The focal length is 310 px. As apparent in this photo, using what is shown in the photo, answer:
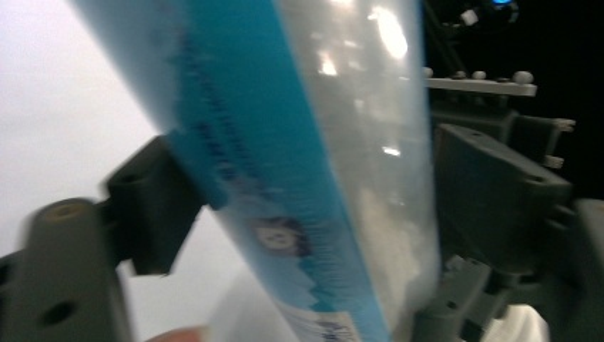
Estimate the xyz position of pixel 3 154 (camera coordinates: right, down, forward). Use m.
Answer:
(-0.163, -0.009, 0.167)

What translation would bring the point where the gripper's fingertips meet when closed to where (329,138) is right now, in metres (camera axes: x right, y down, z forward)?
(0.001, -0.002, -0.043)

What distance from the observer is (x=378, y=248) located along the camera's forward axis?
0.258ft

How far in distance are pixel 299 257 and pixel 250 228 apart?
14mm

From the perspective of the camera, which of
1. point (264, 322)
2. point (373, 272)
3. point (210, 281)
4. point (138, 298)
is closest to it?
point (373, 272)

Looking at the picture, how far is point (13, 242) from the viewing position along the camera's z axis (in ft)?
0.495

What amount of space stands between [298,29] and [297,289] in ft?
0.212

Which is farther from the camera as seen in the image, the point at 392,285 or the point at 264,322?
the point at 264,322

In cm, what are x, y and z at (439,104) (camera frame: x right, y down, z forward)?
(7.8, -3.8, 17.5)

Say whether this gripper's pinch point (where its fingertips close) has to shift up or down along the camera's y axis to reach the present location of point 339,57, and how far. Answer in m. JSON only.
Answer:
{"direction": "up", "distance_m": 0.018}

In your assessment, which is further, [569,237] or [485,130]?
[485,130]

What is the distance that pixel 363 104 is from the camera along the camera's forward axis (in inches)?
2.65

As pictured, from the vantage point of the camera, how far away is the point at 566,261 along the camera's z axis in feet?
0.230

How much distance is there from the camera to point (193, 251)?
0.236m

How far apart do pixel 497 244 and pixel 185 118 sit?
0.085 metres

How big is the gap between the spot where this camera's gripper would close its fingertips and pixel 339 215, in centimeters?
3.9

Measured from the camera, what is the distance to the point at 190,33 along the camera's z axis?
0.177ft

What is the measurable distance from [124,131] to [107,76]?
0.185ft

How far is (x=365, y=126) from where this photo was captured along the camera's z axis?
0.068 m

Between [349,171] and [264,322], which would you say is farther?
[264,322]

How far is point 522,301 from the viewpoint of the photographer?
0.087m

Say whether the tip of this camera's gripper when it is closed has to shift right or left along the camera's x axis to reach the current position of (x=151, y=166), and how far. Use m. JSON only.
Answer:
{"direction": "left", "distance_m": 0.042}

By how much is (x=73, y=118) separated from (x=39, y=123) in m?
0.022

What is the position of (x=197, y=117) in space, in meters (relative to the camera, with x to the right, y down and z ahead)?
(-0.021, -0.011, 0.063)

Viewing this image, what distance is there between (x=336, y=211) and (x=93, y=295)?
4.9 cm

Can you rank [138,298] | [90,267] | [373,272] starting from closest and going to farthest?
[90,267] → [373,272] → [138,298]

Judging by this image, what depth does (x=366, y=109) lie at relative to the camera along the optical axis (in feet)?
0.223
